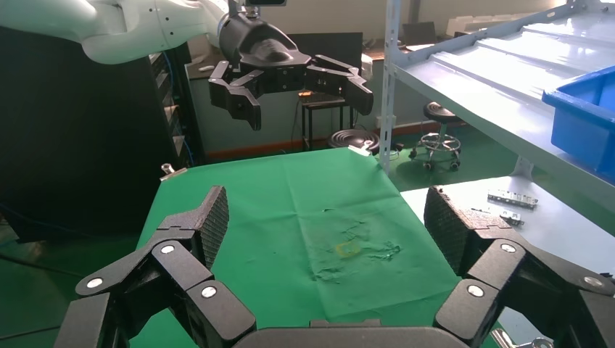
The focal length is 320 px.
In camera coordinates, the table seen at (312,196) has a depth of 0.70 m.
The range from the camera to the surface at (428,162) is 2.02 m.
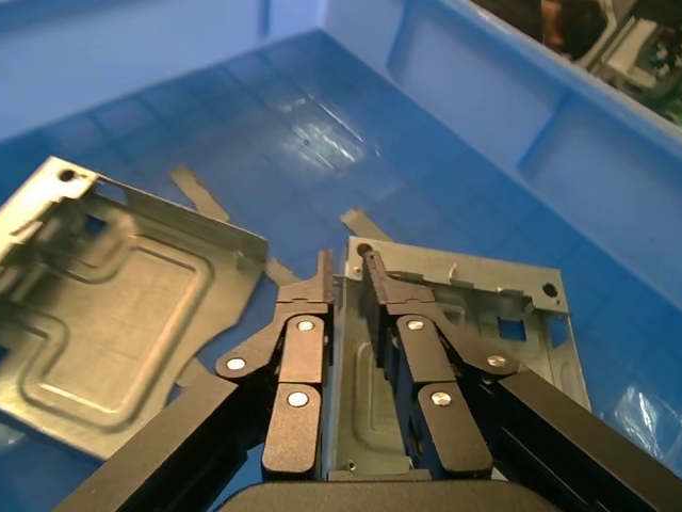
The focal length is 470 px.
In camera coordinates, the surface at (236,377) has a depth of 0.09 m.
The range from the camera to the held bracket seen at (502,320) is 0.22 m.
